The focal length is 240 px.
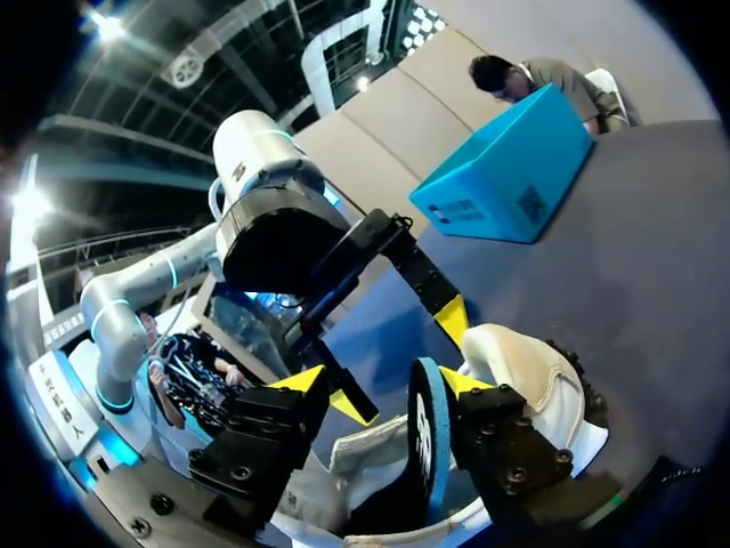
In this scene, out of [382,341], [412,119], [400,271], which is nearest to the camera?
[400,271]

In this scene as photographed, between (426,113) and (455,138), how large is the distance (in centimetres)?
38.2

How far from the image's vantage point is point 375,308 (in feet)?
2.15

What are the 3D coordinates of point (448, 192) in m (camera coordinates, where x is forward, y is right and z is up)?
(0.381, 0.116, 0.151)

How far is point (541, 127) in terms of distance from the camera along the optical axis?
0.25 meters

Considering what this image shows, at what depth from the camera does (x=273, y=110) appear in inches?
149.03

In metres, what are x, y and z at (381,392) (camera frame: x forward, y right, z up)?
(0.339, 0.000, -0.169)

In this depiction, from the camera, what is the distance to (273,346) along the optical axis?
91.08 inches

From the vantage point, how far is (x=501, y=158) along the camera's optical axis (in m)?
0.26

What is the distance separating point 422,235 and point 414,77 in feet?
7.03

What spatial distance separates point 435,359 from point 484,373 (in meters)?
0.20

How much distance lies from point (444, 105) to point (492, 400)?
2.60 meters

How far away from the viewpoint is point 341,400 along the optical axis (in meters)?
0.16

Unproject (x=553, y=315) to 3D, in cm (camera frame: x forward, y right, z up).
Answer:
(19.0, 16.9, -3.4)

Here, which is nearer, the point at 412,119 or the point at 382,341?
the point at 382,341

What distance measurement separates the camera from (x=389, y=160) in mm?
1952

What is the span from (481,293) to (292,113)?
555.3 cm

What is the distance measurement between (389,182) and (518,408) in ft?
6.79

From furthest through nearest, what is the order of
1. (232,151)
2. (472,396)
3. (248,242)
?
(232,151), (248,242), (472,396)

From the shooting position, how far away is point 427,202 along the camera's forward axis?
51.2 cm

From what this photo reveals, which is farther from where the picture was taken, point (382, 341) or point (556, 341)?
point (382, 341)

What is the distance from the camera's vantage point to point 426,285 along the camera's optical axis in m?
0.14

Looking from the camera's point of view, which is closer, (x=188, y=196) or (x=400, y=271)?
(x=400, y=271)
